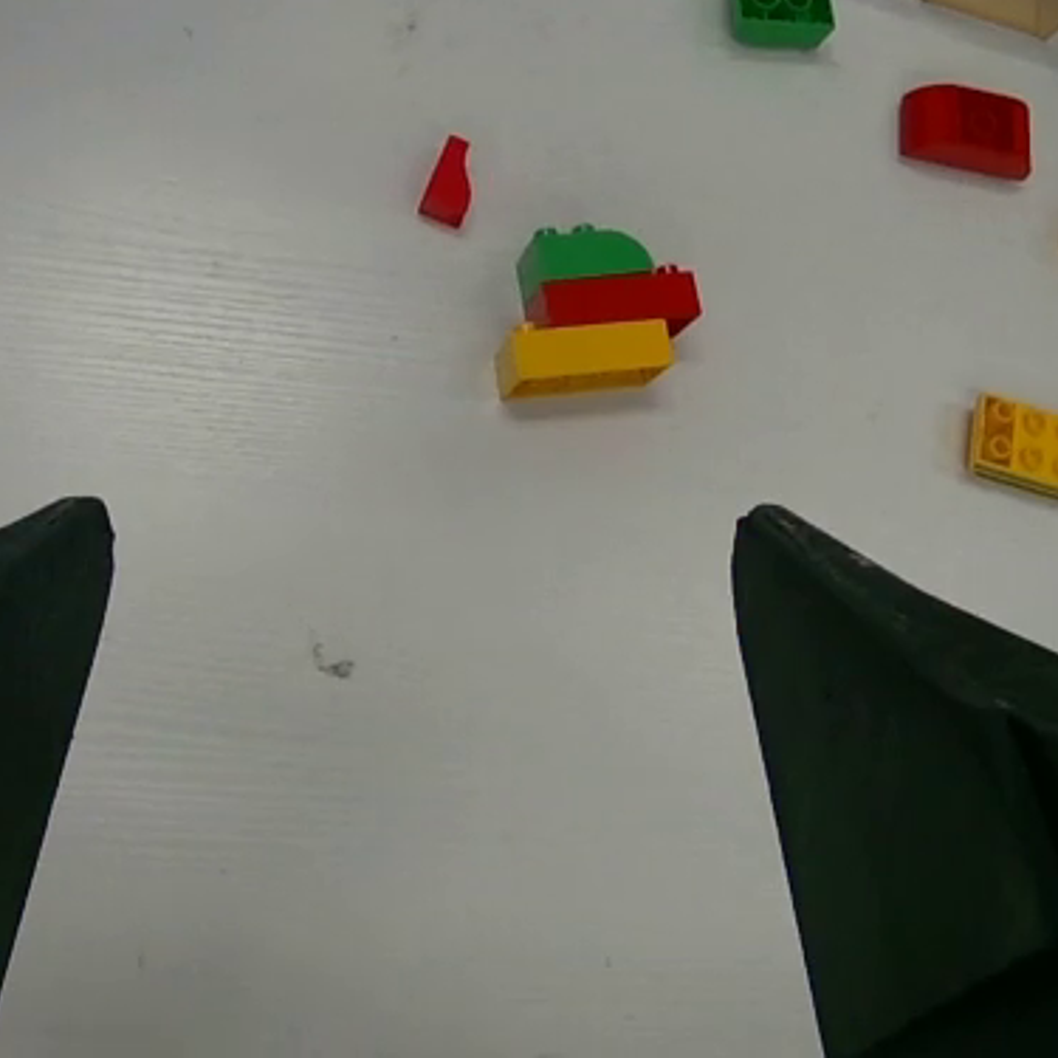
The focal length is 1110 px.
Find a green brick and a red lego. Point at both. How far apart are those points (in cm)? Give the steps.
Green brick: pixel (782, 7), depth: about 49.7 cm
Red lego: pixel (952, 125), depth: about 49.4 cm
Offset across the image: about 9.3 cm
Depth offset = 49.7 - 49.4 = 0.3 cm
Distance = sqrt(offset across the image^2 + depth offset^2) = sqrt(9.3^2 + 0.3^2) = 9.3 cm
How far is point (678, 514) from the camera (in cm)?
44.6
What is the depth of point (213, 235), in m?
0.44
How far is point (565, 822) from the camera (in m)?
0.41
